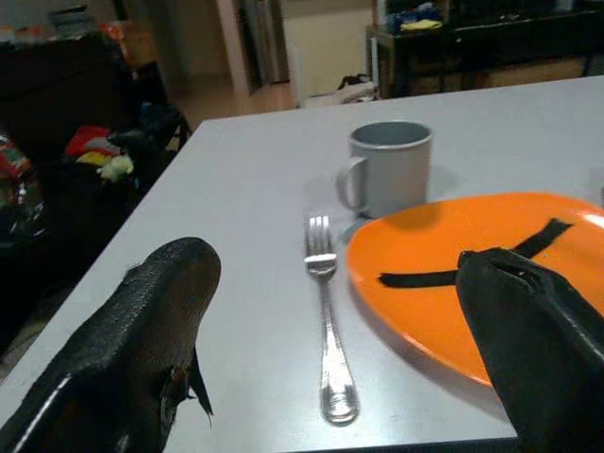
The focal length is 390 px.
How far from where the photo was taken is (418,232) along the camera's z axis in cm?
34.7

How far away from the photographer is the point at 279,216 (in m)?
0.409

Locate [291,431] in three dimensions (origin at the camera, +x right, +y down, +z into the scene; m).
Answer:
(-0.007, 0.112, 0.210)

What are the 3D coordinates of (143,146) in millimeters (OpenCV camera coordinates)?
(-496, -253, 1183)

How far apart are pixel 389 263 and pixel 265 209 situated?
6.63 inches

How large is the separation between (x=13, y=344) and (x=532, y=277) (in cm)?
142.1

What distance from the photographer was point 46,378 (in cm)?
5.5

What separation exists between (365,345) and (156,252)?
19.4 centimetres

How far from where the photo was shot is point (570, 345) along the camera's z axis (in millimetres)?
62

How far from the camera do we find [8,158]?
1.267m

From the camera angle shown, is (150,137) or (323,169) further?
(150,137)

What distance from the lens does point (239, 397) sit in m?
0.232

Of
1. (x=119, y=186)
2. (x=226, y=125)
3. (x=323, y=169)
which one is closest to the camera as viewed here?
(x=323, y=169)

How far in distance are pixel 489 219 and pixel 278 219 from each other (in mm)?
204

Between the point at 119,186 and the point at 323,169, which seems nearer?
the point at 323,169

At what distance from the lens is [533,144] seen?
0.499m

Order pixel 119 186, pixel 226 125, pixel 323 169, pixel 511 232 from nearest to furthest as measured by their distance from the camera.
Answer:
1. pixel 511 232
2. pixel 323 169
3. pixel 226 125
4. pixel 119 186

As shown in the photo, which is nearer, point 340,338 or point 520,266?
point 520,266

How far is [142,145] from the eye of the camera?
118.3 centimetres

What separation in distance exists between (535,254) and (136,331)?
0.323 m

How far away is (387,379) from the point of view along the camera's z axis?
22.8 centimetres

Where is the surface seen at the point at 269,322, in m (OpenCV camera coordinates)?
(-0.025, 0.069, 0.281)

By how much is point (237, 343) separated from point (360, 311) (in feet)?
0.297
